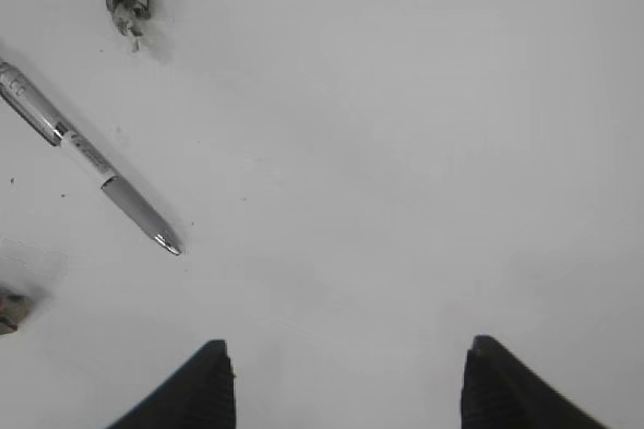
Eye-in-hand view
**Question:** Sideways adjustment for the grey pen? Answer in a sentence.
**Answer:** Taken left-right from the claw, the grey pen is located 17.4 centimeters left.

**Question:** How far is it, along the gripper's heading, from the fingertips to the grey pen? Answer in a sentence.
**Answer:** The remaining forward travel before the fingers are even with the grey pen is 20.6 centimeters.

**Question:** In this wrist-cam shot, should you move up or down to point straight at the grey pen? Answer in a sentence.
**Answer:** To aim directly at the grey pen, the end effector must shift, in its own camera frame, up.

